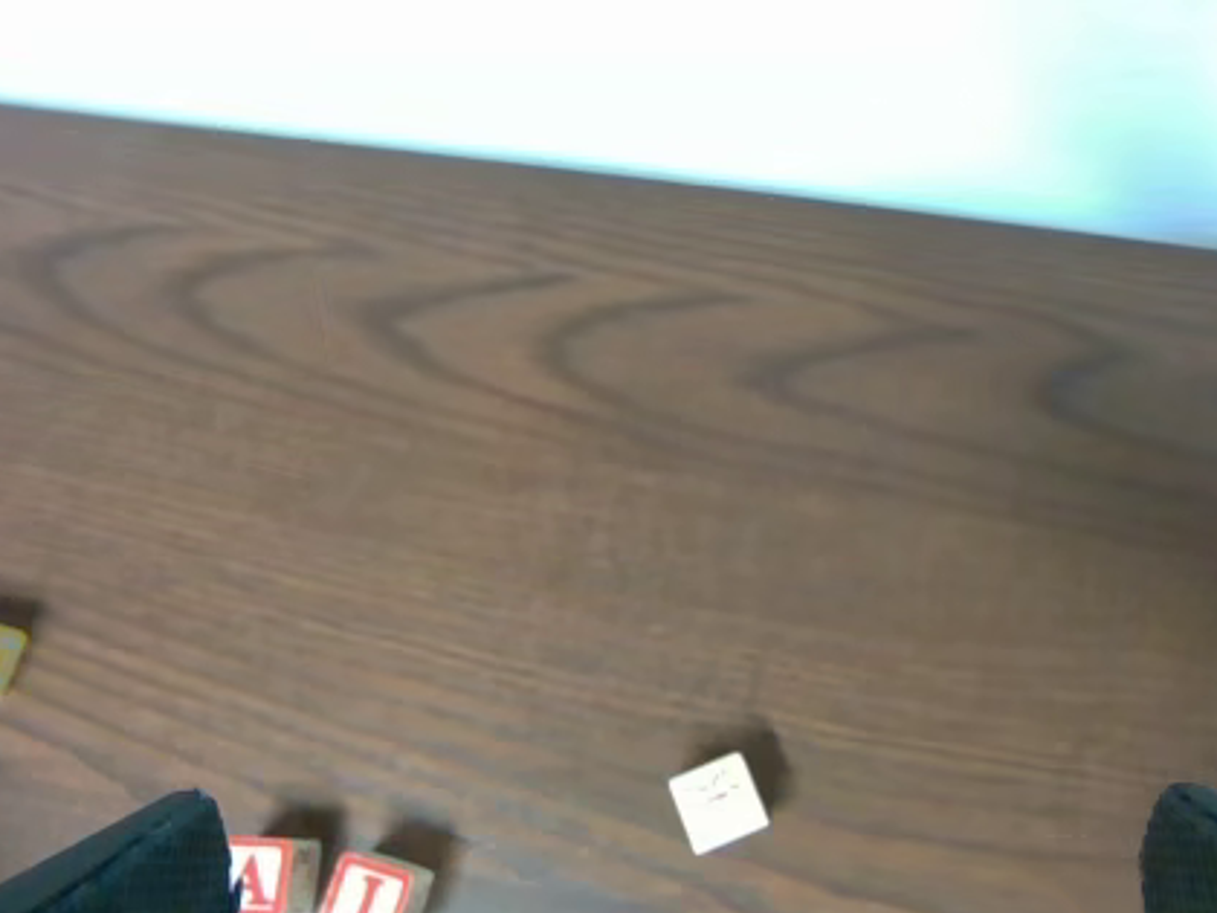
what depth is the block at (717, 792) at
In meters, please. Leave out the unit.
0.366
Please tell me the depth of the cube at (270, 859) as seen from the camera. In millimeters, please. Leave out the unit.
367
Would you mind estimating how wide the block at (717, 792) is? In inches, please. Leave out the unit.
1.2
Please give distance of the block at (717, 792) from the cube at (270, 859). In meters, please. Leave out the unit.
0.177
